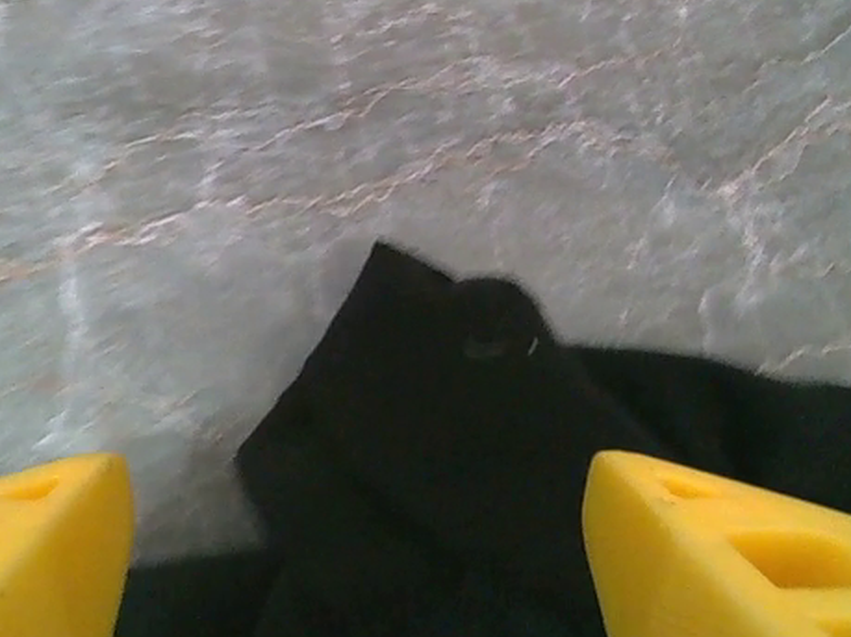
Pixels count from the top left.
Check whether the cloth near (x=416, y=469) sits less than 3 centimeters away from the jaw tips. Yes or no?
Yes.
